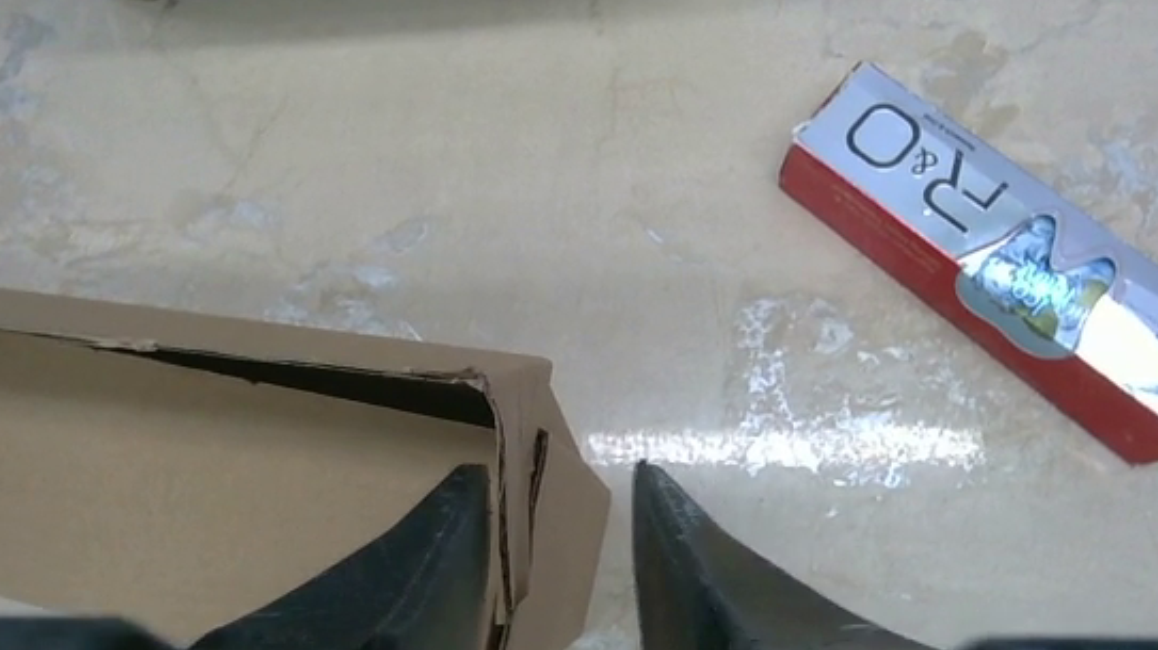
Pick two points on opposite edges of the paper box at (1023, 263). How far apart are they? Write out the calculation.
Actual size ≈ 6.0 cm
Endpoints: (968, 335), (1071, 203)
Size in pixels = √((1071 - 968)² + (335 - 203)²) = 167 px
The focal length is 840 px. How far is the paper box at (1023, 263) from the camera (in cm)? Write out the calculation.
Distance = focal length × actual size / size in pixels = 840 × 6.0 / 167 = 30.2 cm
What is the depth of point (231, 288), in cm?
39.3
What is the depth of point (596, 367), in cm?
36.4
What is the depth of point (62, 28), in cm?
43.6
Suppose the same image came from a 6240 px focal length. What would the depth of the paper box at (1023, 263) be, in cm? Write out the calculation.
Distance = focal length × actual size / size in pixels = 6240 × 6.0 / 167 = 224.2 cm
